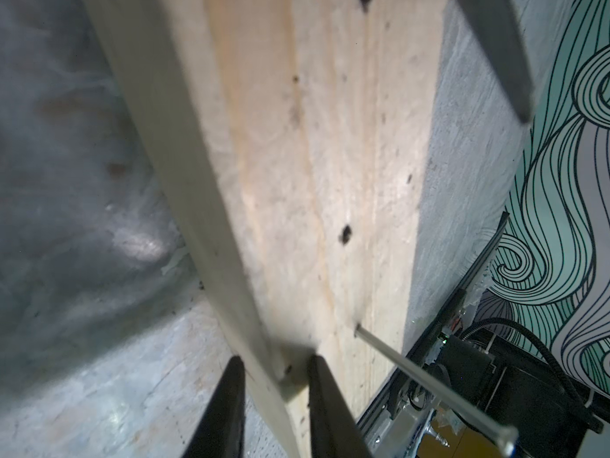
### How far from the tips of my gripper is the wooden block at pixel (270, 37)? In inches, please.
The Euclidean distance from the gripper fingertips to the wooden block at pixel (270, 37) is 3.5 inches.

